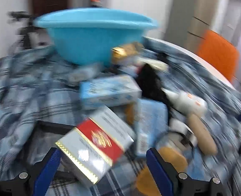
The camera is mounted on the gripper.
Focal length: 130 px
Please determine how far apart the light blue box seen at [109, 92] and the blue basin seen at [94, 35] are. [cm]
11.0
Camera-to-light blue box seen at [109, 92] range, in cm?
19.4
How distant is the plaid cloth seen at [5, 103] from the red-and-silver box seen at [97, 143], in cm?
21.4
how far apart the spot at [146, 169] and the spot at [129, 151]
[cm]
4.4
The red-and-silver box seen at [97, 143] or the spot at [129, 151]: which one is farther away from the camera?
spot at [129, 151]
